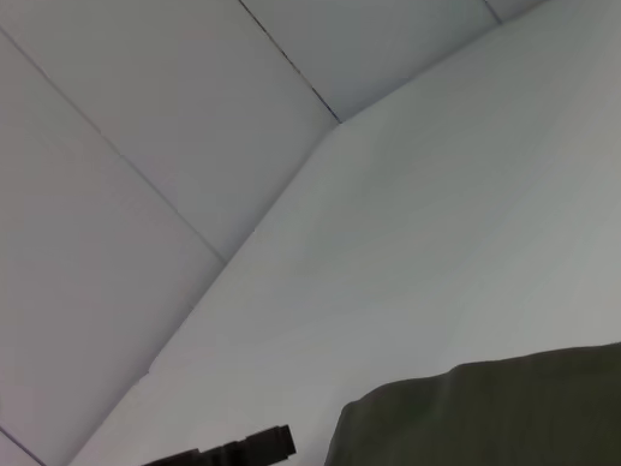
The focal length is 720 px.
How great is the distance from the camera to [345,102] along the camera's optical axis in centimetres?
130.7

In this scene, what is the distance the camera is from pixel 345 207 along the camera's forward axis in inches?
35.94

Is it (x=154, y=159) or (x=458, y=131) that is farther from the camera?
(x=154, y=159)

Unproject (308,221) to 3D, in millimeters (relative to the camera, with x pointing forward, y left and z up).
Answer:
(986, 3, 15)

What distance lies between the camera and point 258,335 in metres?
0.777

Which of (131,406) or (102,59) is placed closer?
(131,406)

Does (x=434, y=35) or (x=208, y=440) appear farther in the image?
(x=434, y=35)

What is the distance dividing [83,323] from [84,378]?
0.072 m

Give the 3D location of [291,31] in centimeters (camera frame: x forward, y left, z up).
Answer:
(125.5, 3.3, 34.8)

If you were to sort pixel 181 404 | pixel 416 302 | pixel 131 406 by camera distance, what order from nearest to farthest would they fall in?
pixel 416 302
pixel 181 404
pixel 131 406

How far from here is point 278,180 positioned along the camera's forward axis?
1.250 metres

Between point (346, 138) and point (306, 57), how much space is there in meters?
0.184

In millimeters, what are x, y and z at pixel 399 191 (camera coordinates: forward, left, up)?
(811, -100, 46)

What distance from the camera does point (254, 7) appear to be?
4.137 feet

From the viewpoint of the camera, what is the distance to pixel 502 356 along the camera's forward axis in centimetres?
43.7

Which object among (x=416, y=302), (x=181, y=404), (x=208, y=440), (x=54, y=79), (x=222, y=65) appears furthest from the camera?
(x=222, y=65)

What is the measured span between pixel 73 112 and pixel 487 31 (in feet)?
1.994

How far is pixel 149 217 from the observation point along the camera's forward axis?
42.61 inches

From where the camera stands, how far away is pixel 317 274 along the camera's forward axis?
31.16 inches

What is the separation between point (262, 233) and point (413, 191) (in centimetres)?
38.6

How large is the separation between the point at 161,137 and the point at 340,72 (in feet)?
1.115

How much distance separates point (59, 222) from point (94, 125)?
6.19 inches

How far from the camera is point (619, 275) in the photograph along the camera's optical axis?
1.369ft
